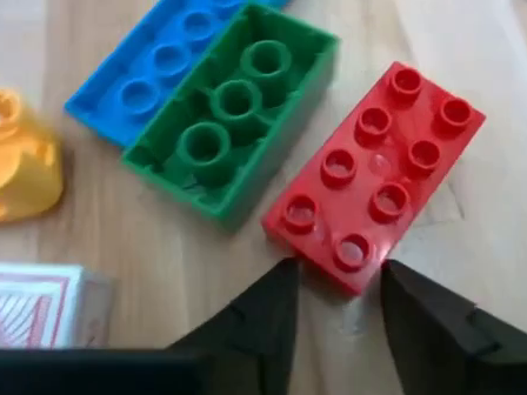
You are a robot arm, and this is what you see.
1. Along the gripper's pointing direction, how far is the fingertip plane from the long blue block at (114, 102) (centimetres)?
Close to 2.5 centimetres.
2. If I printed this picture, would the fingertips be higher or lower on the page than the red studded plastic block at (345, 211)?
The fingertips are lower in the picture.
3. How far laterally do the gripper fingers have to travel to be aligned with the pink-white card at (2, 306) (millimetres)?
Close to 83 millimetres to the left.
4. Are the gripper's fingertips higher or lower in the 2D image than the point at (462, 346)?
The gripper's fingertips are higher in the 2D image.
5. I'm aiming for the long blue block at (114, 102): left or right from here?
Going by the photo, left.
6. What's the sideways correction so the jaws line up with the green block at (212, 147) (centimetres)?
3.6 centimetres to the left.
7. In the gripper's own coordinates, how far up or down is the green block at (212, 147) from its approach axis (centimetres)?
In the tool frame, the vertical correction needed to align with the green block at (212, 147) is 3.4 centimetres up.
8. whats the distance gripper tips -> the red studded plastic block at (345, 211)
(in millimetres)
The red studded plastic block at (345, 211) is 21 millimetres away.
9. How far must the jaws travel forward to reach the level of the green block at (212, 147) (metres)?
About 0.011 metres.
